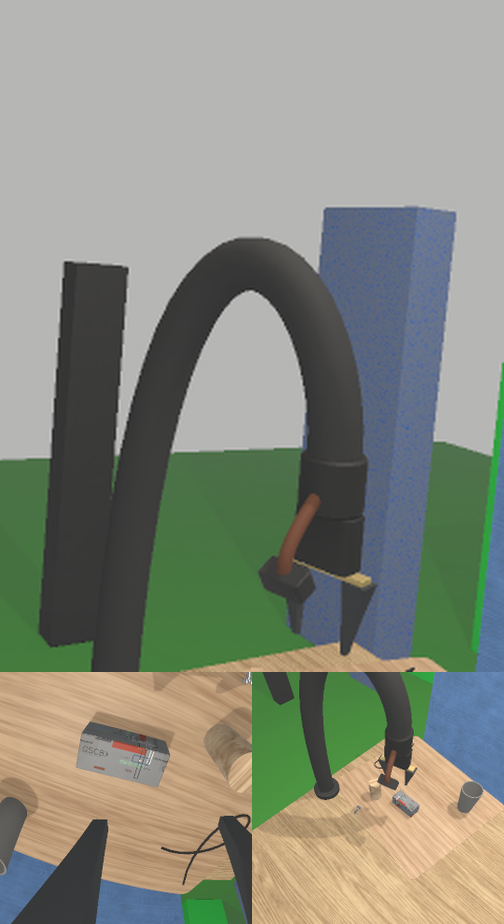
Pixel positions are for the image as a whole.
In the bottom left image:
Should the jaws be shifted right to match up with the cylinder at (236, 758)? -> yep
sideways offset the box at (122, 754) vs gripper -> 2.9 cm to the left
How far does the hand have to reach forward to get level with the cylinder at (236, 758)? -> 7.4 cm
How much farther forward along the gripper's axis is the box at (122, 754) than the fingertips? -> 10.9 cm
